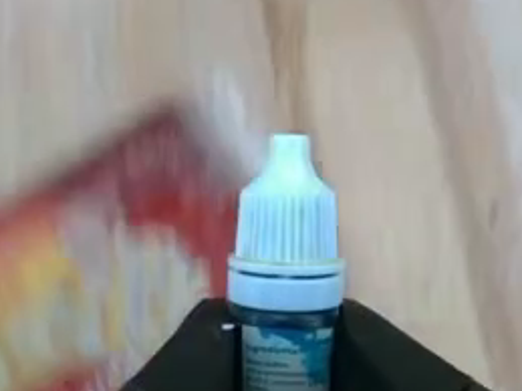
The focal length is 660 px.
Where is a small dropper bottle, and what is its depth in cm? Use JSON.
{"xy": [283, 323], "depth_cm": 9.2}
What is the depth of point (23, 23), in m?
0.212
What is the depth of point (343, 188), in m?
0.201
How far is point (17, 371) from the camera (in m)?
0.177
